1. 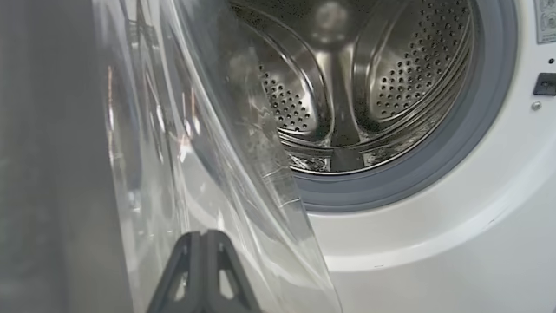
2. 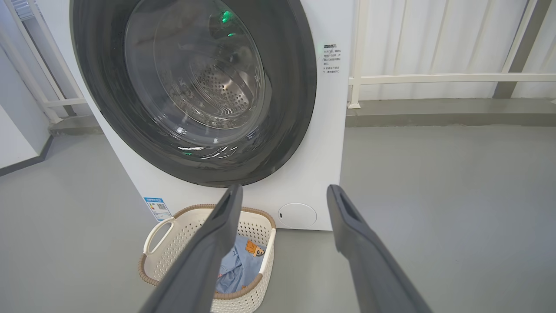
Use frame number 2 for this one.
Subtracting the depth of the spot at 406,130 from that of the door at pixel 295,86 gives -29.9 inches.
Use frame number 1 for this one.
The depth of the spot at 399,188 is 19.6 inches.
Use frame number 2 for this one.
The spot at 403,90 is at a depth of 49.4 inches.
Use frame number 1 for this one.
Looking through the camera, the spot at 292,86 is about 19.0 inches away.
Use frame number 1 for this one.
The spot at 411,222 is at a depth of 20.4 inches.
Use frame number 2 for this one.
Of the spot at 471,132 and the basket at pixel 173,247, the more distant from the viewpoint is the spot at 471,132.
